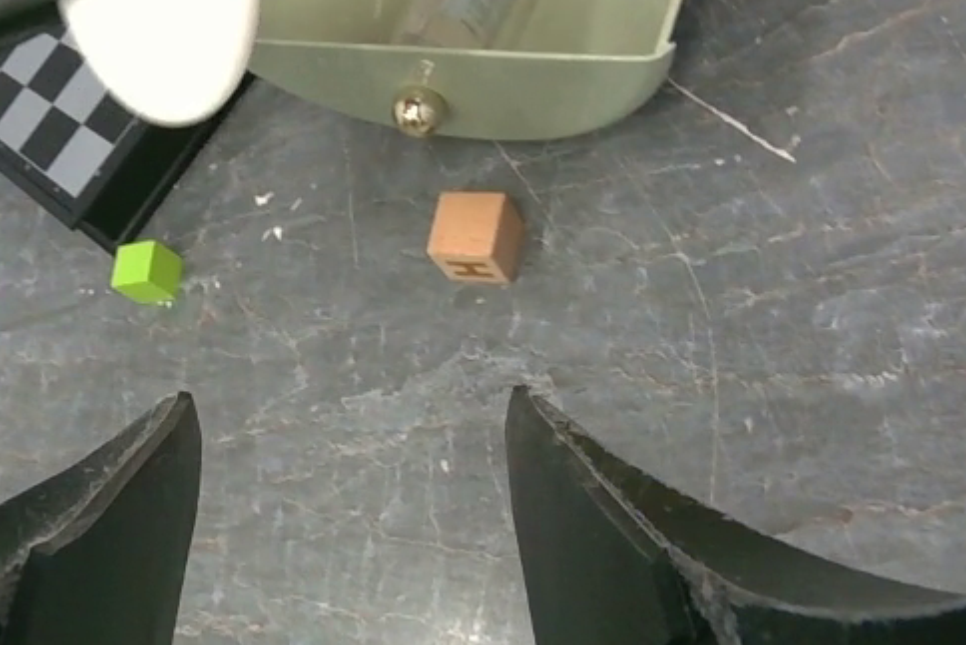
quick check: the chessboard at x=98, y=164 left or right of the tool tip
Use a full sentence. -> To center on the chessboard, the arm must translate left.
Along the approach axis, how far is the lime-green brick at x=144, y=264 ahead of the jaws (millimetres)? Use a full sentence. -> The gripper's remaining advance to be level with the lime-green brick at x=144, y=264 is 222 mm.
What is the current distance between the fingertips and the white egg-shaped sponge (millimetres)? Reply in plain English. -> Distance from the fingertips to the white egg-shaped sponge: 156 mm.
fingertips—the tan cube at x=480, y=224 distance (millimetres)? Reply in plain English. -> Straight-line range from the fingertips to the tan cube at x=480, y=224: 225 mm.
